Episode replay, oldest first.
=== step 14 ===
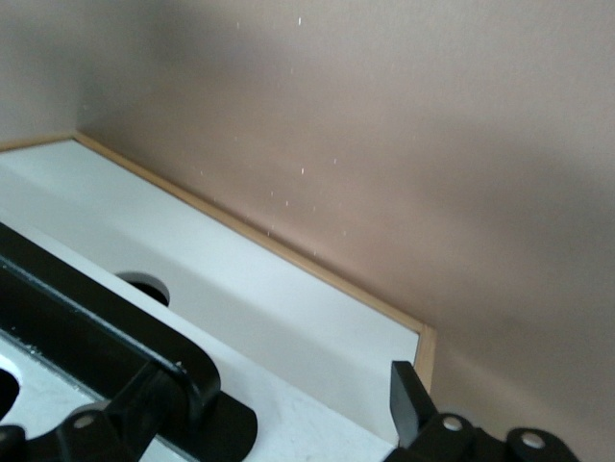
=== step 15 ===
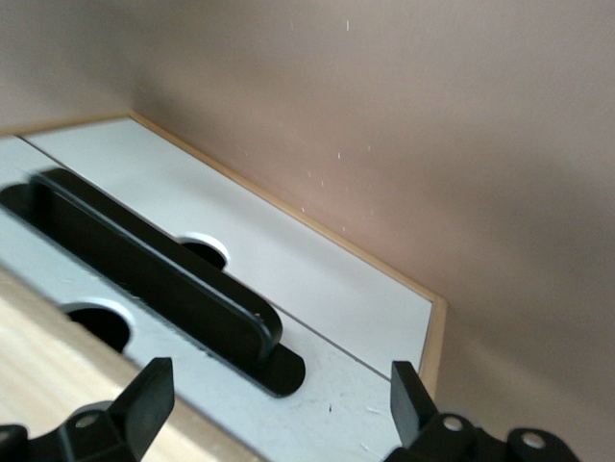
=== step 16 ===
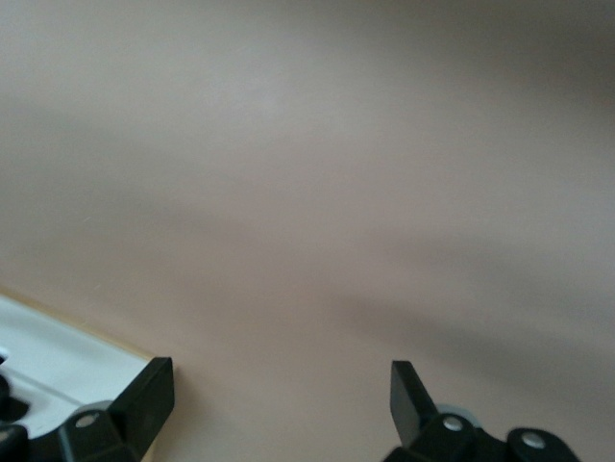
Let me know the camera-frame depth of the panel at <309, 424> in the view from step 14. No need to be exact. 17 centimeters
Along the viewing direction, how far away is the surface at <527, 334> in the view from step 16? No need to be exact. 40 centimeters
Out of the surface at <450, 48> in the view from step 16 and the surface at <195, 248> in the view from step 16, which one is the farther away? the surface at <195, 248> in the view from step 16
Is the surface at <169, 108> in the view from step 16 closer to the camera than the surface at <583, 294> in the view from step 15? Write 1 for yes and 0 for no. 0
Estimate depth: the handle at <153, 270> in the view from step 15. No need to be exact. 20 centimeters
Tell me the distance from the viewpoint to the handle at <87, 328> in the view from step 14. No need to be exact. 14 centimeters
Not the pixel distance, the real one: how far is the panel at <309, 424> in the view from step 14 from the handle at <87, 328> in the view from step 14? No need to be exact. 10 centimeters
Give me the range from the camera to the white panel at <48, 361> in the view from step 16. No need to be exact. 44 centimeters
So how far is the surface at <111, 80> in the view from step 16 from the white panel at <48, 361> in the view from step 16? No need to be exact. 34 centimeters
